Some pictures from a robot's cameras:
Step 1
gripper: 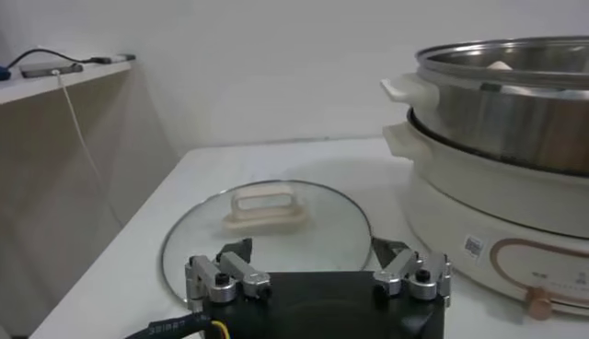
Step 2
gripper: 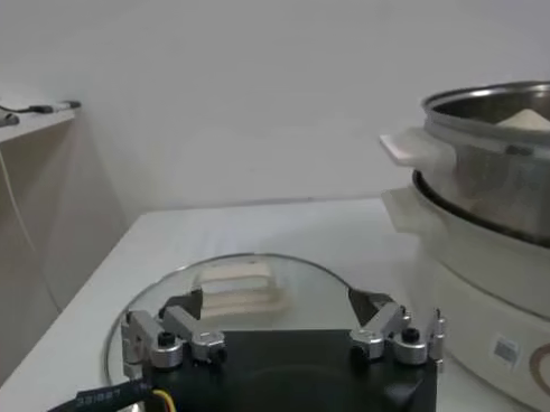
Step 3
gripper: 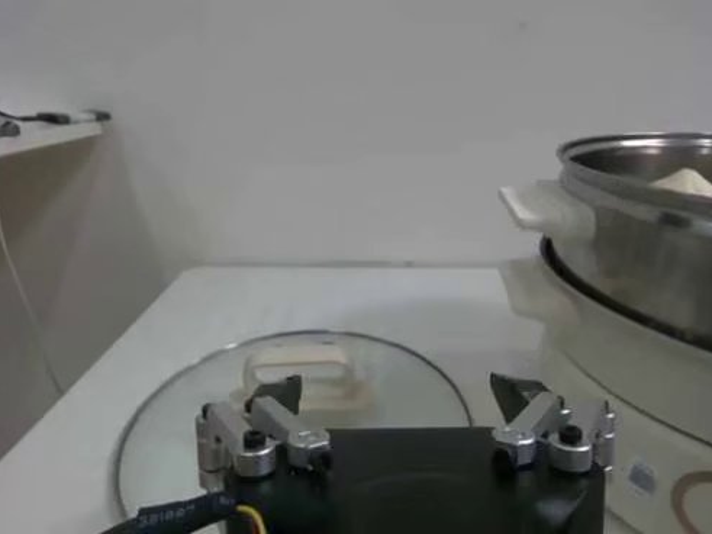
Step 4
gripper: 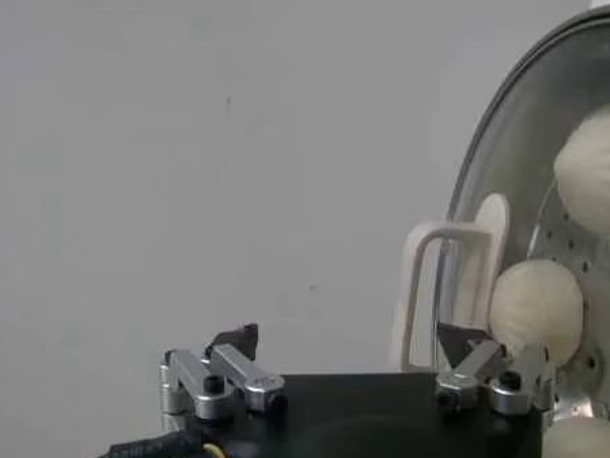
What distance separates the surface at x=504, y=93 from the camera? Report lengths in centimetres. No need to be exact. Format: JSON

{"estimate_cm": 28}

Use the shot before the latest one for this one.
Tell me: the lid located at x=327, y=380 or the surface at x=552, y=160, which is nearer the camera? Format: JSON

{"estimate": "lid located at x=327, y=380"}

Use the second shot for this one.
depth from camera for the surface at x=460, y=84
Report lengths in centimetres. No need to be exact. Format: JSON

{"estimate_cm": 63}

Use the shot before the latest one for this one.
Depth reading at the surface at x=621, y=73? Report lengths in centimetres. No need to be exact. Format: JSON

{"estimate_cm": 58}

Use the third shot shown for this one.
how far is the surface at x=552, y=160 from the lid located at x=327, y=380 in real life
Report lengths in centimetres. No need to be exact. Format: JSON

{"estimate_cm": 45}

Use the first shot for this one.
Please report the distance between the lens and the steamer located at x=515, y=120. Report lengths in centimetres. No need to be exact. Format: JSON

{"estimate_cm": 23}

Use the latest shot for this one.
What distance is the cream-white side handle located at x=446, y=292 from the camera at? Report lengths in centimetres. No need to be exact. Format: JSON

{"estimate_cm": 36}

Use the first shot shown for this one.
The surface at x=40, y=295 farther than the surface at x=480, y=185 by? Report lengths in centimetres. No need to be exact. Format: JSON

{"estimate_cm": 71}

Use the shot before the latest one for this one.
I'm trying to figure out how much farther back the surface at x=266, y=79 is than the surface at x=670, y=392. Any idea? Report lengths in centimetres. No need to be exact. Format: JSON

{"estimate_cm": 38}

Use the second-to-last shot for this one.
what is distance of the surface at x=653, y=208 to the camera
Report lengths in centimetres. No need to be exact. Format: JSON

{"estimate_cm": 23}

